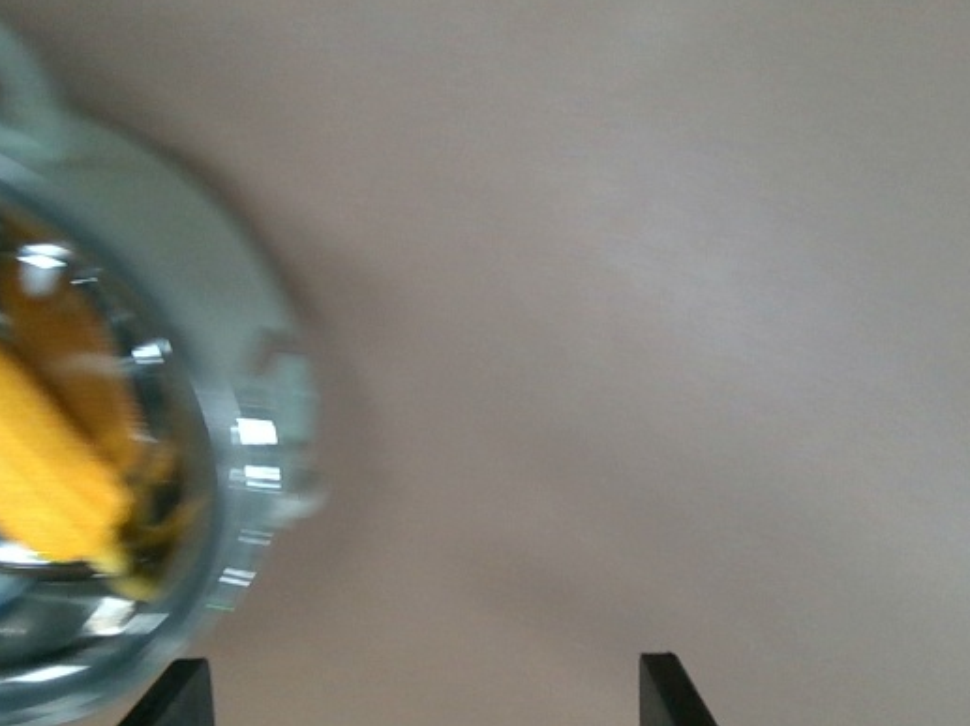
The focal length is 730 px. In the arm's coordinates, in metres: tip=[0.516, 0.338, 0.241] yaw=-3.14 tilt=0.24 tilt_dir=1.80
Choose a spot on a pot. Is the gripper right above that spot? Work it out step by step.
Pot: pixel (239, 447)
Where the gripper would land: (427, 359)
Offset right in the picture ≈ -0.069 m
Offset up in the picture ≈ 0.005 m, ignoring height (the point only appears below the landing spot because of the viewpoint)
Picture right, in the arm's axes = (cos(yaw), sin(yaw)) = (cos(-3.14), sin(-3.14)) = (-1.000, -0.002)
Picture up, in the arm's axes = (-sin(yaw), cos(yaw)) = (0.002, -1.000)
Move = offset right × picture right + offset up × picture up = -0.069 × (-1.000, -0.002) + 0.005 × (0.002, -1.000) = (0.069, -0.005) m
Goal = tip + move = (0.516, 0.338) + (0.069, -0.005) = (0.585, 0.333) m
Distance to move = √(0.069² + (-0.005)²) = 0.069 m
Lined up (within 0.02 m)? 0.069 ≥ 0.02, so no
